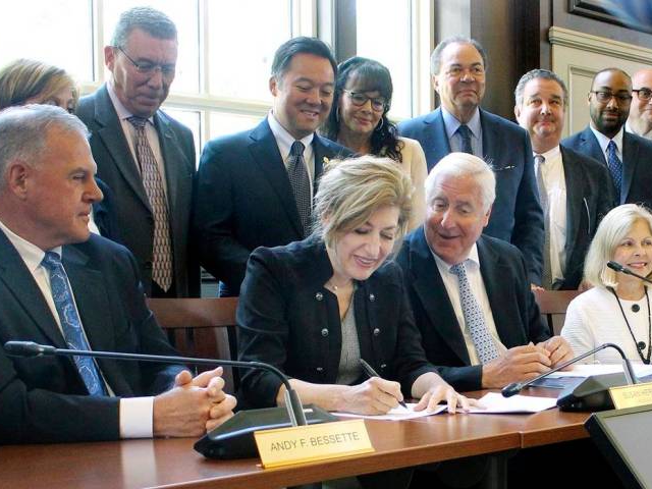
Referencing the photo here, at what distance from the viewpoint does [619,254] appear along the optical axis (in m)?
3.26

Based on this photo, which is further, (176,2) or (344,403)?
(176,2)

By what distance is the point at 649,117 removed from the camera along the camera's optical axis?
492 cm

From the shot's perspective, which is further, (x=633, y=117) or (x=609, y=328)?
(x=633, y=117)

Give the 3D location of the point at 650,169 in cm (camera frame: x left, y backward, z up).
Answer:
(-145, -434, 33)

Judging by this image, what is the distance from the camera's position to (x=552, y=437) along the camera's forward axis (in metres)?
1.78

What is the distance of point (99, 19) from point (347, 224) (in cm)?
195

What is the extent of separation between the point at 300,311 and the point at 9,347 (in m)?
0.93

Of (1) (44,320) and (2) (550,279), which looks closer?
(1) (44,320)

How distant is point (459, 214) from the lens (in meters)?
2.83

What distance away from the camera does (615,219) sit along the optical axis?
330 centimetres

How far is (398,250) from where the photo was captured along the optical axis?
277 cm

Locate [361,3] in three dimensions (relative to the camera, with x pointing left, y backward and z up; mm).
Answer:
(-175, -4854, 1201)

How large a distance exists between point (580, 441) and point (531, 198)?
135 centimetres

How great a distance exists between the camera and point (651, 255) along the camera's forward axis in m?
3.27

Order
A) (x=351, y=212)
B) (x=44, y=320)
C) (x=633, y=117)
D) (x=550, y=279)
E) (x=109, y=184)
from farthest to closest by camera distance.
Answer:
(x=633, y=117), (x=550, y=279), (x=109, y=184), (x=351, y=212), (x=44, y=320)

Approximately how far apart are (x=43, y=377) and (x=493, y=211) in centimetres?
217

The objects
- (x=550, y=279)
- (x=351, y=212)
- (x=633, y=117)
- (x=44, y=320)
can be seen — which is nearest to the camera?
(x=44, y=320)

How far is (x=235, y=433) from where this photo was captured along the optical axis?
147 centimetres

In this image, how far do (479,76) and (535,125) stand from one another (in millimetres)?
469

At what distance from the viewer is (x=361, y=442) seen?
1.51 m

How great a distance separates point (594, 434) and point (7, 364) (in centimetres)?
104

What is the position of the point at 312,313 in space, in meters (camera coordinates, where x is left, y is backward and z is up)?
(0.03, -2.36, -0.17)
